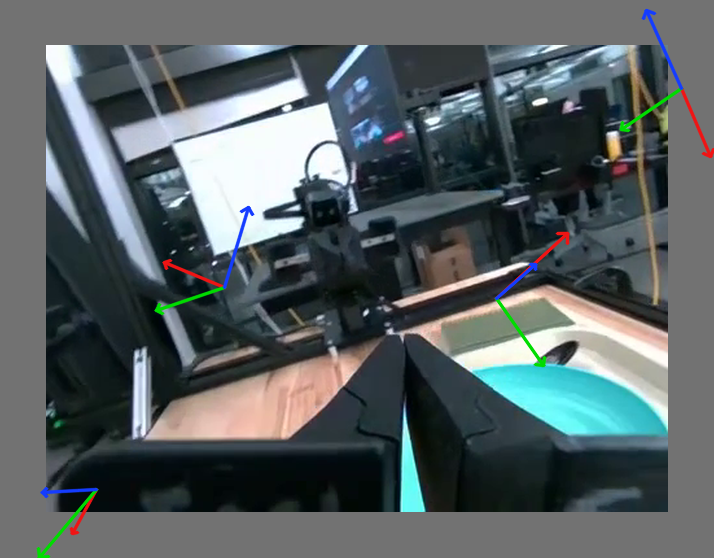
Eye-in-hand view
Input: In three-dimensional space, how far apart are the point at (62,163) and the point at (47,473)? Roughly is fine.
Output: The distance is about 8ft.
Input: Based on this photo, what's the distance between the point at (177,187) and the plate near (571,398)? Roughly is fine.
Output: They're about 12ft apart.
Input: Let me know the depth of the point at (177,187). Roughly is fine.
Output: Somewhere near 11ft.
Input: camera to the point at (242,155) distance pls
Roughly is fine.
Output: It's about 10ft away.
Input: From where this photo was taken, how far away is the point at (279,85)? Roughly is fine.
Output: Approximately 10ft.
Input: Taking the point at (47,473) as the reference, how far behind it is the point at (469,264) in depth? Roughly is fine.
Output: Depth difference is 4ft.
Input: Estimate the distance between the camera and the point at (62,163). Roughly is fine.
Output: Approximately 2ft.
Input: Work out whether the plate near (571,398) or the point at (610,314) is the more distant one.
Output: The point at (610,314) is farther.
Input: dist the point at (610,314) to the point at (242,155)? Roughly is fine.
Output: I get 10ft.
